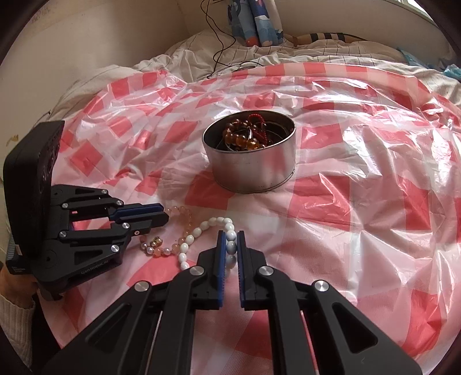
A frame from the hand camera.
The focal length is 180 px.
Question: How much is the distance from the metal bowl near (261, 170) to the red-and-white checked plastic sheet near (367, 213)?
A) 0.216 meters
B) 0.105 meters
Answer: B)

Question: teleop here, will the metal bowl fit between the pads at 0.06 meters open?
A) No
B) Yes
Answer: A)

